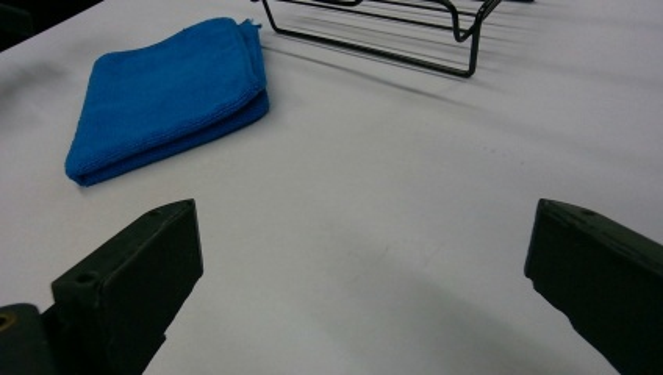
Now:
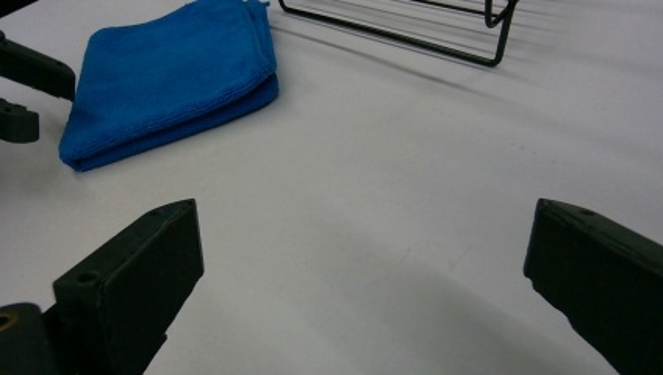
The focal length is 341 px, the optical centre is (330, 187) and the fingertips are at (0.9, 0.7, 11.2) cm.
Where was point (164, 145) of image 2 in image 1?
[163, 159]
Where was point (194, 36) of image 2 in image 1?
[191, 58]
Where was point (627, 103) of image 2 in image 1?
[593, 109]
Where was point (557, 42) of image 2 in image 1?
[527, 54]
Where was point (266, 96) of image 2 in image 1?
[257, 110]
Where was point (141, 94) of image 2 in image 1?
[141, 113]
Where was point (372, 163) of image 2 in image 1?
[356, 170]
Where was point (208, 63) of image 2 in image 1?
[204, 82]
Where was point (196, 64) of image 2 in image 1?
[192, 84]
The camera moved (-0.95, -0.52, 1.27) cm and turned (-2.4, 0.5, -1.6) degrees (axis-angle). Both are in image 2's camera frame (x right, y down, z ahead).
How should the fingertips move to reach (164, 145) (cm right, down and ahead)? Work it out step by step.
Same point in image 1: (163, 159)
Lens distortion: small
Without the rotation = (163, 159) rotated by (2.4, -0.5, 1.6) degrees = (160, 140)
Disparity in y = 140 − 145 = -5 px, too small to triangulate
Estimated depth ≈ 22.3 cm
Right of the camera ≈ -11.0 cm
Down from the camera ≈ -2.7 cm
From the fingertips = (right, down, depth) − fingertips = (-11.0, -2.7, 22.3) − (0.9, 0.7, 11.2) = (-11.9, -3.4, 11.1) cm
Would the fingertips close on that exact spot? no
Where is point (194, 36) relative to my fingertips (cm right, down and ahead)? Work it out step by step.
Same point in image 1: (191, 58)
Lens distortion: small
Without the rotation = (191, 58) rotated by (2.4, -0.5, 1.6) degrees = (189, 37)
Disparity in x = 189 − 194 = -5 px, too small to triangulate
Estimated depth ≈ 28.1 cm
Right of the camera = (x − centre x) × depth / focal length = (194 − 330) × 28.1 / 341 = -11.2 cm
Down from the camera = (y − centre y) × depth / focal length = (36 − 187) × 28.1 / 341 = -12.4 cm
From the fingertips = (right, down, depth) − fingertips = (-11.2, -12.4, 28.1) − (0.9, 0.7, 11.2) = (-12.1, -13.1, 16.9) cm
Would the fingertips close on that exact spot? no
